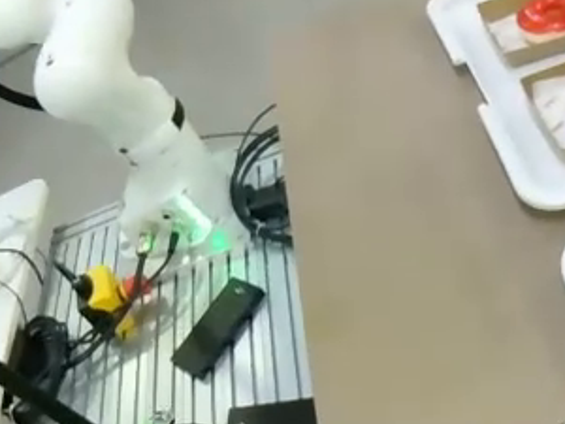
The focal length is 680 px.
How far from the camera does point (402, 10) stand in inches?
39.02

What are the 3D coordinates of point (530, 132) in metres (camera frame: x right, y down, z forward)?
(0.269, -0.089, 0.711)

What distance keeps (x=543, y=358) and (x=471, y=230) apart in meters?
0.165

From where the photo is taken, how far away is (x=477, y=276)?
2.059 feet

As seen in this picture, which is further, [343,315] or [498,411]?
[343,315]

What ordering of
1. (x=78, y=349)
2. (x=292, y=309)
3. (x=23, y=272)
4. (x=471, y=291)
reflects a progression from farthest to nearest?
(x=23, y=272) > (x=78, y=349) > (x=292, y=309) > (x=471, y=291)

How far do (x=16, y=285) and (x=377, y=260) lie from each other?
684 millimetres

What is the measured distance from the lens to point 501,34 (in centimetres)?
83.7

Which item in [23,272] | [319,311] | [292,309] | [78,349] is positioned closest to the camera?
[319,311]

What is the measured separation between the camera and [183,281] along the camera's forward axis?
1007mm

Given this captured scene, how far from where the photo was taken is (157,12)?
11.815 feet

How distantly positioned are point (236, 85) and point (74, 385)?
75.66 inches

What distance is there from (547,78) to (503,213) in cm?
18.6

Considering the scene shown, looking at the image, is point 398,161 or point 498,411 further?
point 398,161

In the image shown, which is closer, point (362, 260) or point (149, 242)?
point (362, 260)

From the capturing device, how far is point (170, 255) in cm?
97.7

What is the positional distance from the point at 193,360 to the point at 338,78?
0.432 metres

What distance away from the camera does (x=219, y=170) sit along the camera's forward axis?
104.5 cm

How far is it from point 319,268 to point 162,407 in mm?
317

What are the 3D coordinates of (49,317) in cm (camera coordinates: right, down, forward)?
(-36.2, 15.9, 101.0)

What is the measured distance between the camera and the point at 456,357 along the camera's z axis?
0.579 metres

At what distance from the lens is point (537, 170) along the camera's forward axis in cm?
66.7

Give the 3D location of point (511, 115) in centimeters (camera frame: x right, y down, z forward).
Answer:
(25.7, -11.1, 73.8)
